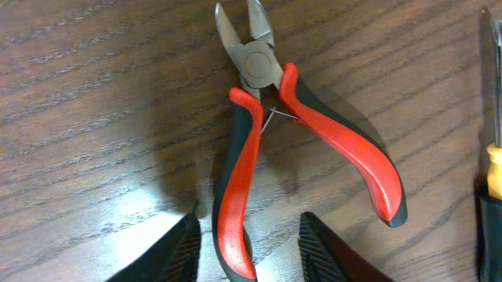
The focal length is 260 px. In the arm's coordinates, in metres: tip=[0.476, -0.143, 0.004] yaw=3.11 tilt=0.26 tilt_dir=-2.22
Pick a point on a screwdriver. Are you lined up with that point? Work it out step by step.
Screwdriver: pixel (490, 197)
Spot straight below the gripper: (248, 232)
Offset right in the picture ≈ 0.111 m
Offset up in the picture ≈ 0.006 m
Picture right, in the arm's axes = (cos(yaw), sin(yaw)) = (cos(3.11), sin(3.11)) = (-1.000, 0.032)
Picture up, in the arm's axes = (-sin(yaw), cos(yaw)) = (-0.032, -1.000)
Move = offset right × picture right + offset up × picture up = 0.111 × (-1.000, 0.032) + 0.006 × (-0.032, -1.000) = (-0.111, -0.002) m
Goal = tip + move = (0.476, -0.143) + (-0.111, -0.002) = (0.365, -0.145) m
Length of the move = √((-0.111)² + (-0.002)²) = 0.111 m
Lined up (within 0.02 m)? 0.111 ≥ 0.02, so no
